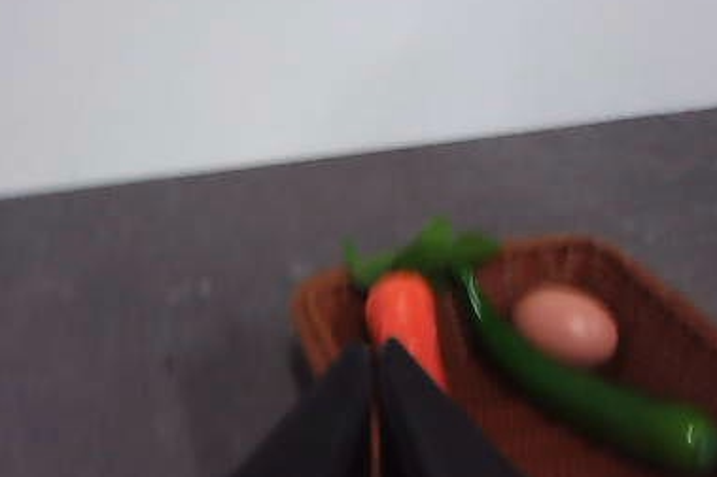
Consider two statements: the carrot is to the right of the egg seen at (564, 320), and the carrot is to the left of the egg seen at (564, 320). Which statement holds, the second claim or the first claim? the second claim
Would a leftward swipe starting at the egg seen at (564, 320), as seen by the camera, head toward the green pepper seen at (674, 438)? no
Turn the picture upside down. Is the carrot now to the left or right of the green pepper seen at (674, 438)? right
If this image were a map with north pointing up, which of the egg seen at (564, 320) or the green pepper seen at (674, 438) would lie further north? the egg
